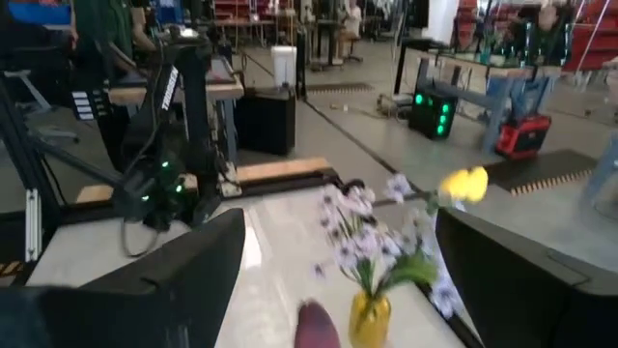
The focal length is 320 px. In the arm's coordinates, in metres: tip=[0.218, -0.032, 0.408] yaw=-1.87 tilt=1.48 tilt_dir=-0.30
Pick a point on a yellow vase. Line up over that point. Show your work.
Yellow vase: pixel (368, 329)
Going straight down, the gripper lands: below the picture
Offset right in the picture ≈ 0.092 m
Offset up in the picture ≈ 0.243 m
Picture right, in the arm's axes = (cos(yaw), sin(yaw)) = (cos(-1.87), sin(-1.87)) = (-0.295, -0.956)
Picture up, in the arm's axes = (-sin(yaw), cos(yaw)) = (0.956, -0.295)
Move = offset right × picture right + offset up × picture up = 0.092 × (-0.295, -0.956) + 0.243 × (0.956, -0.295) = (0.205, -0.160) m
Goal = tip + move = (0.218, -0.032) + (0.205, -0.160) = (0.423, -0.192) m
Length of the move = √(0.205² + (-0.160)²) = 0.260 m
Lined up before moving (within 0.02 m)? 0.260 ≥ 0.02, so no
